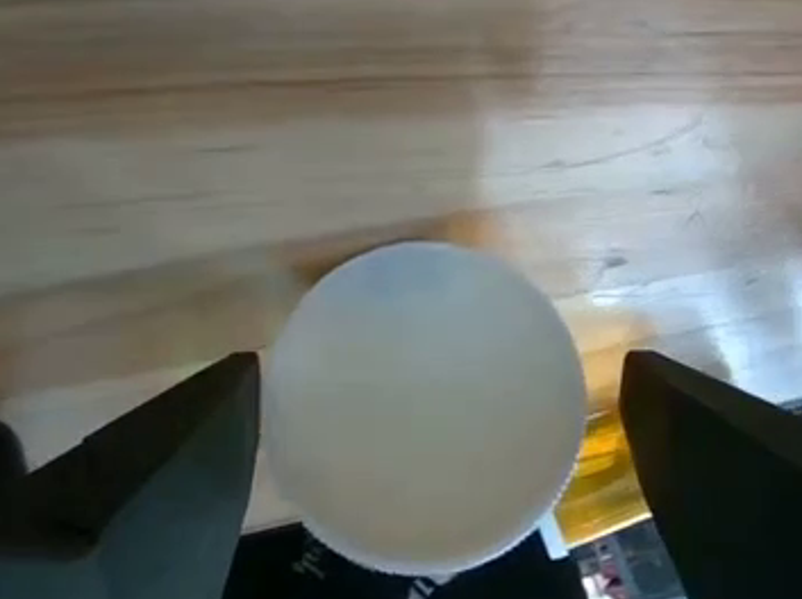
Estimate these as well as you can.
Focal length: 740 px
(1) distance left right from fingers to the white cap @ <421, 400>?
Solution: 0.4 cm left
